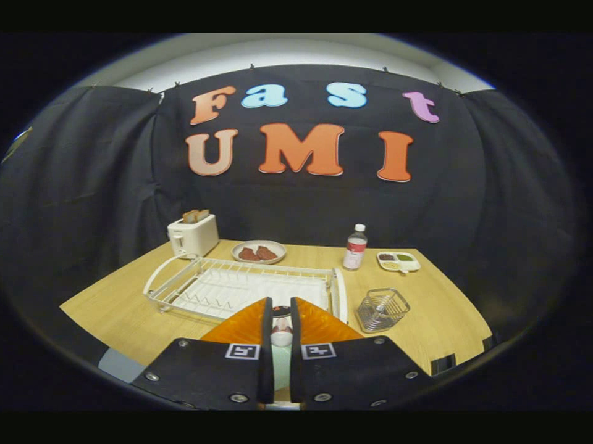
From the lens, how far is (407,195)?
0.761 metres

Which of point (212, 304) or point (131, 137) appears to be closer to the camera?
point (212, 304)

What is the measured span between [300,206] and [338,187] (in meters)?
0.181

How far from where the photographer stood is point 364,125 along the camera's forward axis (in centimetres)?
70.7

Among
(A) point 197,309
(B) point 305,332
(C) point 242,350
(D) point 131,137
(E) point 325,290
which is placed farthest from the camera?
(D) point 131,137

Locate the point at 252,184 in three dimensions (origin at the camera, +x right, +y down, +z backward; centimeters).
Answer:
(-18.2, -18.6, -81.7)

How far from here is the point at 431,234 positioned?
785 mm

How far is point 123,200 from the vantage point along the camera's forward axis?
29.45 inches

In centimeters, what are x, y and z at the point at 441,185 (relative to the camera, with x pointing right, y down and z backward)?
(68.6, -19.3, -72.3)

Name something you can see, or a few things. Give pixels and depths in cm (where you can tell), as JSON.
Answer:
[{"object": "small divided tray", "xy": [398, 261], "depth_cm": 74.2}, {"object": "white toaster", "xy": [193, 235], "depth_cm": 64.3}, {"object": "light wooden table", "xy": [121, 308], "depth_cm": 32.1}, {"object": "upright clear bottle", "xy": [354, 248]}, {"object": "small wire basket", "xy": [382, 309]}, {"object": "white wire dish rack", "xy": [221, 287]}]

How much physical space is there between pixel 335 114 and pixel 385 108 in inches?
9.62

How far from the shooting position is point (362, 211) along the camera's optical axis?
2.626ft

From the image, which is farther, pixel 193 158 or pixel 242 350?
pixel 193 158

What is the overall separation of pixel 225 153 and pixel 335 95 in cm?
58.3

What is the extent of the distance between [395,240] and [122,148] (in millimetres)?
1454

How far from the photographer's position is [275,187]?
31.91 inches

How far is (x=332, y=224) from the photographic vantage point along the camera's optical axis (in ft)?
2.712

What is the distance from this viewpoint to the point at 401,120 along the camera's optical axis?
677 mm
